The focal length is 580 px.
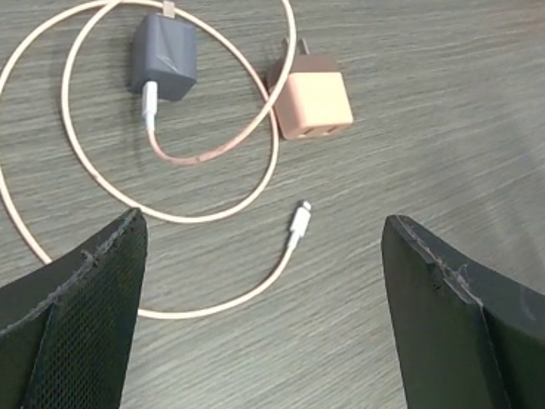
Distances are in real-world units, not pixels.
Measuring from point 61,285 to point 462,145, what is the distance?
0.373 metres

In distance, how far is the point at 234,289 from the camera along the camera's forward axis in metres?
0.298

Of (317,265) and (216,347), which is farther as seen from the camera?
(317,265)

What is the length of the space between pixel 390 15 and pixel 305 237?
0.201m

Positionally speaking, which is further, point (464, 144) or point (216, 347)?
point (464, 144)

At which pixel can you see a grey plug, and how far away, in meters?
(163, 58), 0.284 meters

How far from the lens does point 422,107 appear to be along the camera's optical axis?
414 mm

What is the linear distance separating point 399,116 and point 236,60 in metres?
0.125

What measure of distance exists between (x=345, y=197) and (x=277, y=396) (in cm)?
12.2

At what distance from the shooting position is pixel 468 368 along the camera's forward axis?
0.293 feet

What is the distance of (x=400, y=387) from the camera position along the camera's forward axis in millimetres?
330

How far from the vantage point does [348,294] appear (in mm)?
332

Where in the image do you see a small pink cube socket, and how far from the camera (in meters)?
(316, 97), 0.330 meters

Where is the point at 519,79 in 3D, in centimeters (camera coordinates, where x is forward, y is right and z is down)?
(48.9, 21.3, -10.8)

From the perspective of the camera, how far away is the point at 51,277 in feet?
0.332

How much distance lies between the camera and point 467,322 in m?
0.089

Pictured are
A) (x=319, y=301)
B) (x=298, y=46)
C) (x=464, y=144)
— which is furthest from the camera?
(x=464, y=144)

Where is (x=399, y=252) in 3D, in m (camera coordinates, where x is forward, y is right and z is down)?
(0.132, 0.029, 0.011)

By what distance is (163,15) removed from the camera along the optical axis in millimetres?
293
